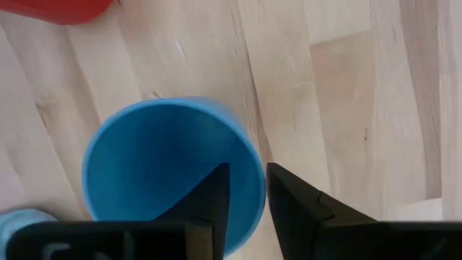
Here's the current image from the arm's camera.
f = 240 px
Question: Based on the hand-eye camera, up or down to aim at the red cup seen at (63, 11)? Reply in plain English.
Answer: Should be up.

Question: Align with the red cup seen at (63, 11): left or right? Reply in plain English.
Answer: For the red cup seen at (63, 11), it's left.

Question: Question for the scene: gripper goes 10 centimetres ahead in its facing direction — is the red cup seen at (63, 11) still beyond it?
Answer: No

